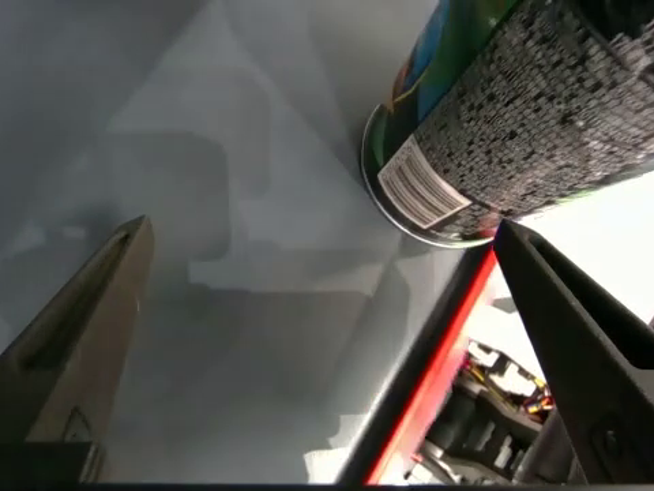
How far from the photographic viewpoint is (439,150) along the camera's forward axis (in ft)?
0.393

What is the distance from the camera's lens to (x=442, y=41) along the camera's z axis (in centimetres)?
10.6

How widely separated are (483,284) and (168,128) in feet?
0.433

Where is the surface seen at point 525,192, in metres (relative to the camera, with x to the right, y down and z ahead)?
(0.049, -0.013, 0.115)

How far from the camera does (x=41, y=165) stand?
0.512ft

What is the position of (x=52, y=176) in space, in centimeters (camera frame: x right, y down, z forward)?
(-10.0, -2.5, 15.6)

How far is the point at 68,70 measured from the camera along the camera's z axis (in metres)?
0.165

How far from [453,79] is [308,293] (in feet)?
0.283

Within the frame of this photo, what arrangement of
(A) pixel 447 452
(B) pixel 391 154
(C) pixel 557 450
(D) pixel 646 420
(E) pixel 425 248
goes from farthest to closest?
(A) pixel 447 452, (C) pixel 557 450, (E) pixel 425 248, (B) pixel 391 154, (D) pixel 646 420

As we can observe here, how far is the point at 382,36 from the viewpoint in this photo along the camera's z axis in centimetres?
18.7

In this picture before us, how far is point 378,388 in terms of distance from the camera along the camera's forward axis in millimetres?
158

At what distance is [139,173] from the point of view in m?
0.161

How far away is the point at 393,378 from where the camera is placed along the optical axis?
0.524 ft

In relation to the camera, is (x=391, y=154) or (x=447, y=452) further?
(x=447, y=452)

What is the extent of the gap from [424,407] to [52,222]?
149 mm

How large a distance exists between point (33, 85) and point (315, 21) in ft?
0.371

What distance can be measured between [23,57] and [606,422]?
0.698 feet

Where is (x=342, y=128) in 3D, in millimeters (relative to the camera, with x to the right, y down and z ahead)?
(6, -45, 176)

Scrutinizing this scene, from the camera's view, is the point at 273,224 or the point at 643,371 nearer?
the point at 643,371

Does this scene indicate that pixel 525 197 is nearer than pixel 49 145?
Yes

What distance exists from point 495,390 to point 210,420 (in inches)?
35.71

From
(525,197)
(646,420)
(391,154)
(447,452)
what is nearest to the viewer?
(646,420)

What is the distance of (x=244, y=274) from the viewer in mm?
159
